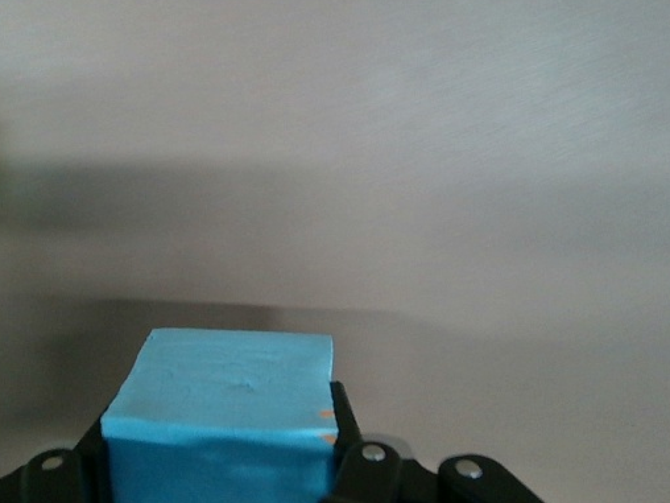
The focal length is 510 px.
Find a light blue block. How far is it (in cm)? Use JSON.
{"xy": [219, 432], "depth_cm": 12.0}
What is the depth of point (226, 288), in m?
0.226
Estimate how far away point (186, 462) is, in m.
0.122
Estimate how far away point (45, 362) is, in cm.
23.7
